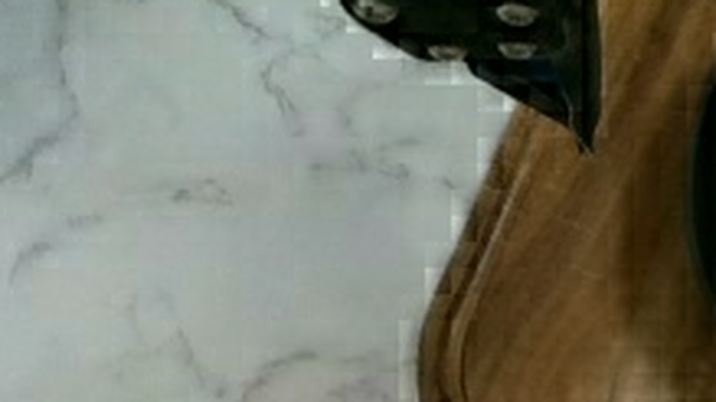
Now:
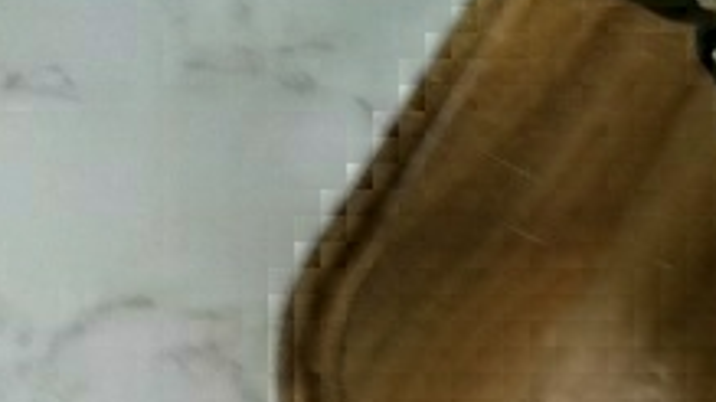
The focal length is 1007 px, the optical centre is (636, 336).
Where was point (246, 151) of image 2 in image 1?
[367, 230]
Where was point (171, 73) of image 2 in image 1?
[300, 175]
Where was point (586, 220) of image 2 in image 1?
[635, 255]
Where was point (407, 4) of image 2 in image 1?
[473, 98]
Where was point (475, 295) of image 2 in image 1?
[558, 323]
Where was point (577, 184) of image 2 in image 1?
[624, 228]
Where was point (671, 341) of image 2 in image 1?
[711, 341]
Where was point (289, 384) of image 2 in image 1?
out of view
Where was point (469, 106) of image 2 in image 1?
[534, 177]
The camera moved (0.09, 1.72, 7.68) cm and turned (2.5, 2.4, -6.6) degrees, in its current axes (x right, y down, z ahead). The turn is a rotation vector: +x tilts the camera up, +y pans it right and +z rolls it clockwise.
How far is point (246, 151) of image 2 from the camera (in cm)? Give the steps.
Match in image 1: (367, 230)
Lens distortion: small
Corrected for the turn = (367, 230) rotated by (-2.5, -2.4, 6.6) degrees = (334, 240)
Shift in y = 240 − 151 = 89 px
Pixels from centre = 240 − 336 = -96 px
Depth = (focal length × move down − pixels from centre × move ahead) ÷ shift = (1007 × 1.72 − (-96) × 7.68) ÷ 89 = (1732.04 − (-737.28)) ÷ 89 = 2469.32 ÷ 89 = 27.7 cm
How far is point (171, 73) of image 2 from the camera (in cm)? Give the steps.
Match in image 1: (300, 175)
Lens distortion: small
Corrected for the turn = (300, 175) rotated by (-2.5, -2.4, 6.6) degrees = (274, 178)
Shift in y = 178 − 73 = 105 px
Pixels from centre = 178 − 336 = -158 px
Depth = (focal length × move down − pixels from centre × move ahead) ÷ shift = (1007 × 1.72 − (-158) × 7.68) ÷ 105 = (1732.04 − (-1213.44)) ÷ 105 = 2945.48 ÷ 105 = 28.1 cm
